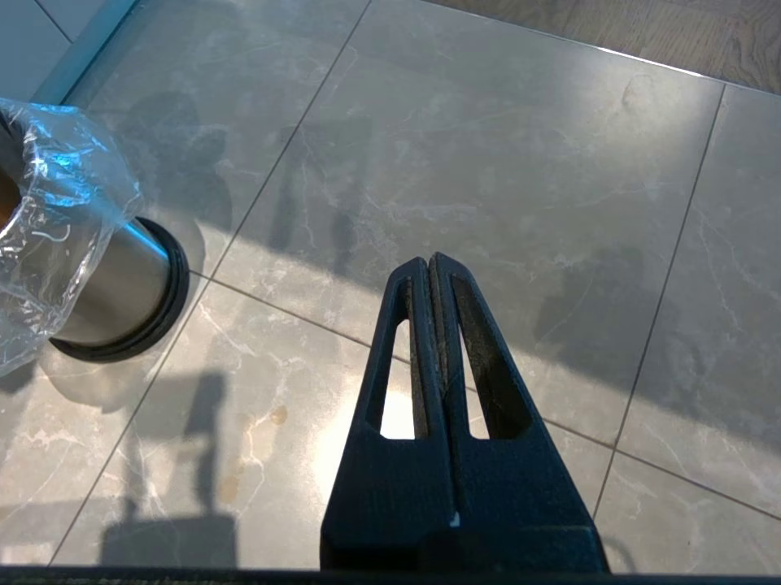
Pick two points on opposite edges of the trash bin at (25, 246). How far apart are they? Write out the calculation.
True size: about 24.0 cm
Endpoints: (7, 100), (38, 345)
Size in the image = sqrt((38 - 7)^2 + (345 - 100)^2) = 247 px
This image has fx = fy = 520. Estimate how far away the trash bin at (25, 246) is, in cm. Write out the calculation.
Depth = focal length * true size / size in the image = 520 * 24.0 / 247 = 50.5 cm
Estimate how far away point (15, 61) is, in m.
0.701
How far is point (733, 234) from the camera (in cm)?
68.1
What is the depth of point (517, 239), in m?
0.709
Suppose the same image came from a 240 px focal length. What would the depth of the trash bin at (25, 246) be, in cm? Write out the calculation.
Depth = focal length * true size / size in the image = 240 * 24.0 / 247 = 23.3 cm
